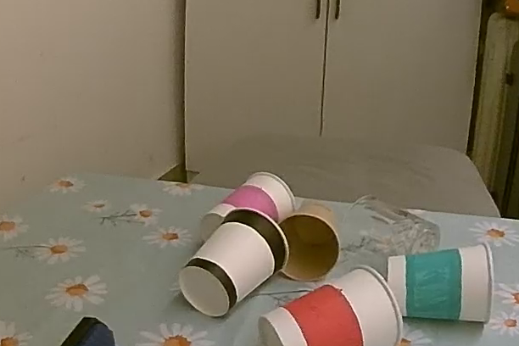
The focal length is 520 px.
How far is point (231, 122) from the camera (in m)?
1.83
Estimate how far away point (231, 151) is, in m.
1.05
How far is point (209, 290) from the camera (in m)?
0.43
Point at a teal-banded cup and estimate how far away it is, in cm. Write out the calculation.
Location: (446, 281)
Edges: (440, 250), (440, 319)
Span in the image = 319 - 250 = 69 px
True span ≈ 6.0 cm
Distance from the camera = focal length × true span / span in the image = 520 × 6.0 / 69 = 45.2 cm
